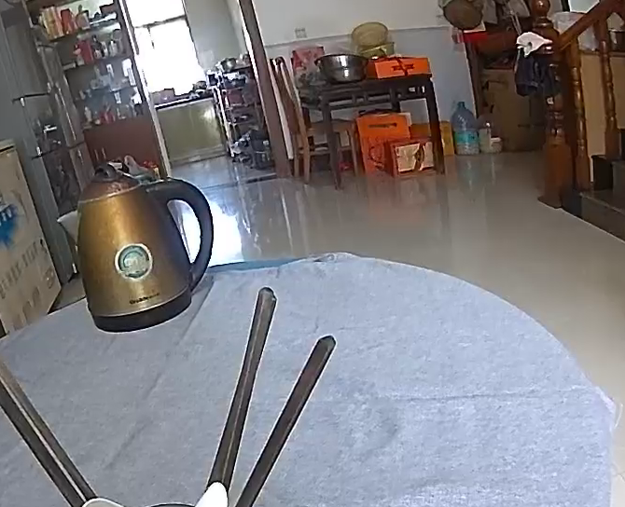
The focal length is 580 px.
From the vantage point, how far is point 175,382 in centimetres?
63.3

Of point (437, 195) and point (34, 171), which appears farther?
point (437, 195)

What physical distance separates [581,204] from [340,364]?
2850 mm

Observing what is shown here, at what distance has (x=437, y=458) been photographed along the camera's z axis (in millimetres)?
464

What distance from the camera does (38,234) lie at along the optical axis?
2.687 metres

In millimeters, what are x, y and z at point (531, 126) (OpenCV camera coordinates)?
(1954, -1162, 4721)

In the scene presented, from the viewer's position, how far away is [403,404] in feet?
1.793

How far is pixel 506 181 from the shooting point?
391.7 centimetres

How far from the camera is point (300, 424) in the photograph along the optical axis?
1.747 ft

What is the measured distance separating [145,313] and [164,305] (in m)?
0.030

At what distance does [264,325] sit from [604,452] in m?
0.349

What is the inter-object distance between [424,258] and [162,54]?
3274mm

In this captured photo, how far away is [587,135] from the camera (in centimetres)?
305.1

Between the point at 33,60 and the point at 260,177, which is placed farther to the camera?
the point at 260,177

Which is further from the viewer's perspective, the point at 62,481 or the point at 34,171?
the point at 34,171

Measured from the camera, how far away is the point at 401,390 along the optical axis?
56.6cm

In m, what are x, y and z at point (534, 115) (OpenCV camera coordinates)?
(1.970, -1.252, 4.668)
